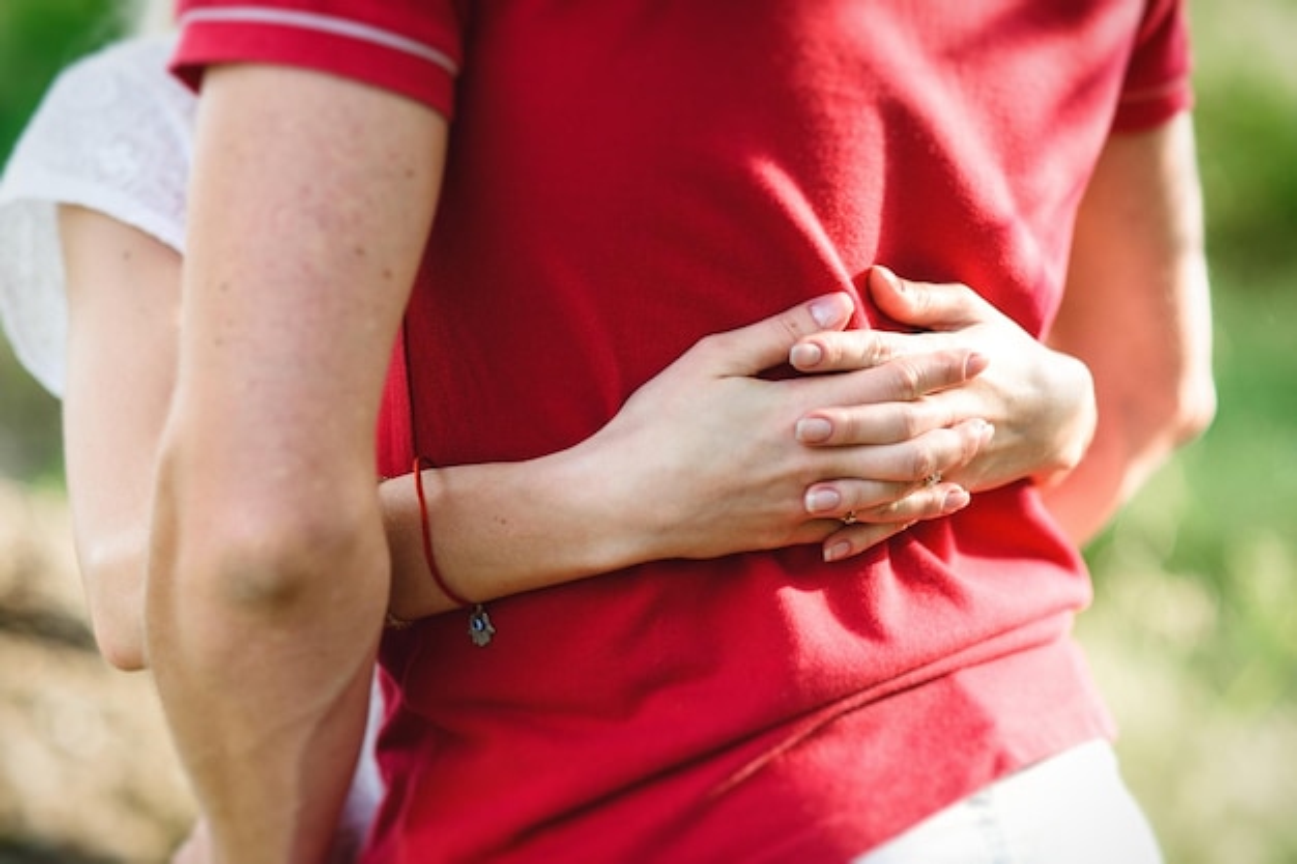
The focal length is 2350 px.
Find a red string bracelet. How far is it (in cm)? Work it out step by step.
Position in the image: (479, 612)
Endpoints: (415, 456), (483, 647)
Span in pixels = √((483 − 415)² + (647 − 456)²) = 203 px
True span ≈ 7.3 cm
Distance = focal length × true span / span in pixels = 2350 × 7.3 / 203 = 84.5 cm
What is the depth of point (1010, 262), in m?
0.872
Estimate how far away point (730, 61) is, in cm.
76.7
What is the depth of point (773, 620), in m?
0.811
